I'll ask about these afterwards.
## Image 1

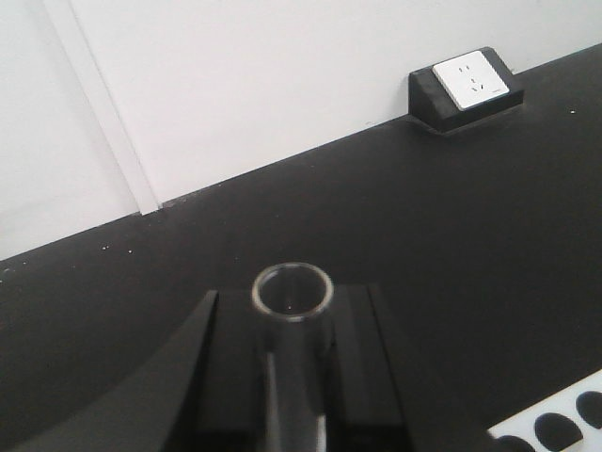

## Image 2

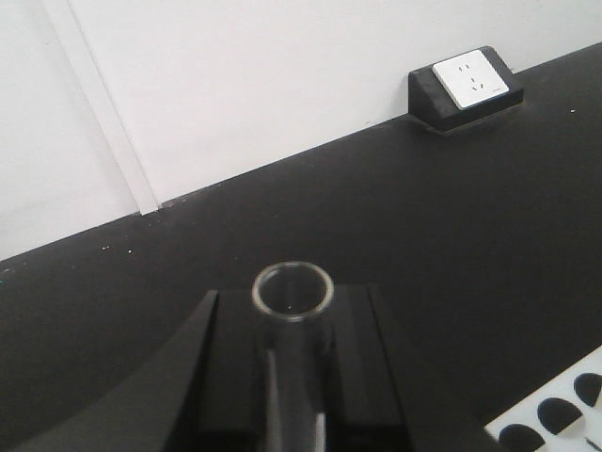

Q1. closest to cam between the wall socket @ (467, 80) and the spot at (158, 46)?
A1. The spot at (158, 46)

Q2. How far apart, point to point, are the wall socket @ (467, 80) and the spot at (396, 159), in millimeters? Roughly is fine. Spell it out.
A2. One hundred seventy-seven millimetres

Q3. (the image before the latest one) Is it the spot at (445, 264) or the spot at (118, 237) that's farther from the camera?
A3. The spot at (118, 237)

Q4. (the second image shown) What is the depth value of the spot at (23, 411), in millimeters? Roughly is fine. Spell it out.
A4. Four hundred twenty-seven millimetres

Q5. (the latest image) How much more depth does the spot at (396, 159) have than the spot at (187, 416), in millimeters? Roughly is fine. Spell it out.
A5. Five hundred eighty-five millimetres

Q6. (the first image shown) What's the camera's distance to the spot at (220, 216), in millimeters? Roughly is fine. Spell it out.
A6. Six hundred nineteen millimetres

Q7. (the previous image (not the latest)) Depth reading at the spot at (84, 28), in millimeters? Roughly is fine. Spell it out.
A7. Five hundred twenty-eight millimetres

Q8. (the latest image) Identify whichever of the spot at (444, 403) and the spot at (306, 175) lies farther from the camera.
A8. The spot at (306, 175)

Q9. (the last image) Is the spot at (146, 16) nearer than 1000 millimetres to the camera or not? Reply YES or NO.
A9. YES

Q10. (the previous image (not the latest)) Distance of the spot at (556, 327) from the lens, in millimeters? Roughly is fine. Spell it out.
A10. Four hundred six millimetres

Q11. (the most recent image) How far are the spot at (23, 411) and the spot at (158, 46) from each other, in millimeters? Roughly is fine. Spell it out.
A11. Four hundred fifteen millimetres

